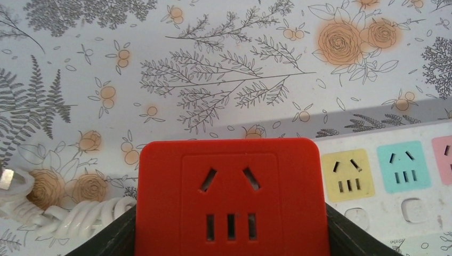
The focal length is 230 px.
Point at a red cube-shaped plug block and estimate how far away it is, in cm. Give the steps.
Position in the image: (231, 201)
Edge pixels: (138, 197), (323, 197)
Size in pixels = 323 - 138 = 185 px
True size ~ 5.7 cm
Depth = focal length * true size / size in pixels = 230 * 5.7 / 185 = 7.1 cm
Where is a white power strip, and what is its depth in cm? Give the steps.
Position in the image: (405, 213)
Edge pixels: (383, 129), (398, 237)
Size in pixels = sqrt((398 - 383)**2 + (237 - 129)**2) = 109 px
True size ~ 7.6 cm
Depth = focal length * true size / size in pixels = 230 * 7.6 / 109 = 16.0 cm
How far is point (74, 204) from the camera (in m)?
0.187
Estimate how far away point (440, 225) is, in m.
0.160
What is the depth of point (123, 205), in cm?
17.9
